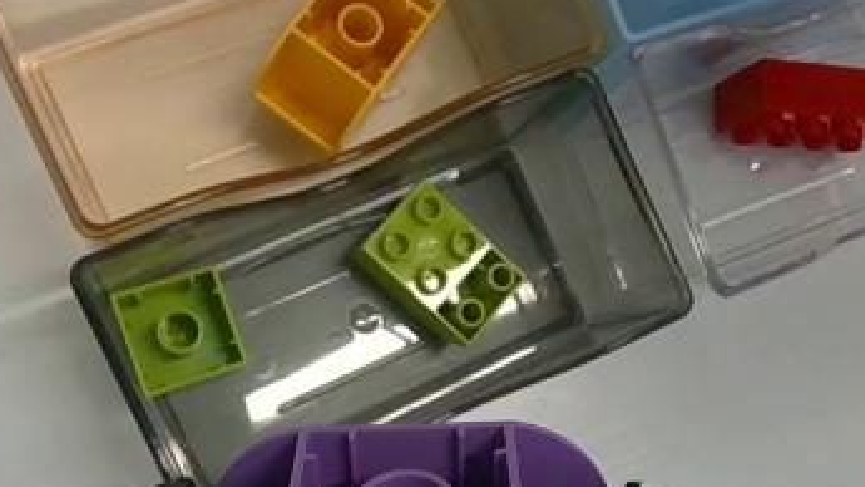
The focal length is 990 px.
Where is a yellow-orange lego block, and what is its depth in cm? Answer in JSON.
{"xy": [332, 64], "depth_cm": 28.7}
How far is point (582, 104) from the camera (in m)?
0.30
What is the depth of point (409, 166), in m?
0.34
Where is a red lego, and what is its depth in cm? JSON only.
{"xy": [778, 101], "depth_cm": 34.4}
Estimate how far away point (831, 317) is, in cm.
38.4
